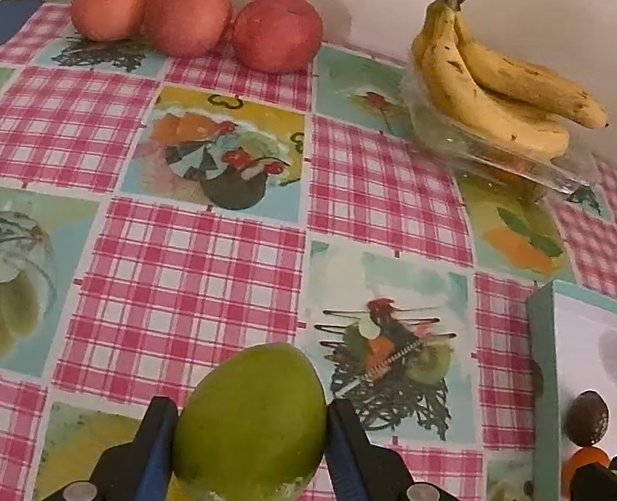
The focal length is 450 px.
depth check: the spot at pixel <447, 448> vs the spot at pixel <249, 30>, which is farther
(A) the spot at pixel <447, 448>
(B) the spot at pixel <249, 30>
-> (B) the spot at pixel <249, 30>
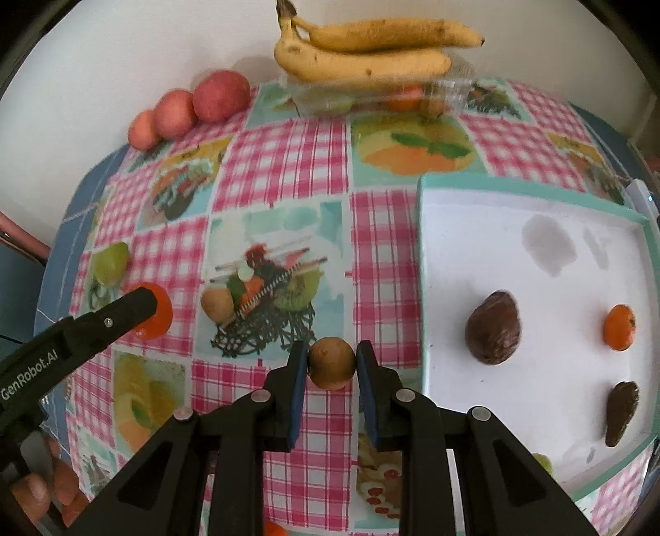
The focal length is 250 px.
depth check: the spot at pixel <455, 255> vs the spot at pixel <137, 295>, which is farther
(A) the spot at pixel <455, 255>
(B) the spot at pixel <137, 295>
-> (A) the spot at pixel <455, 255>
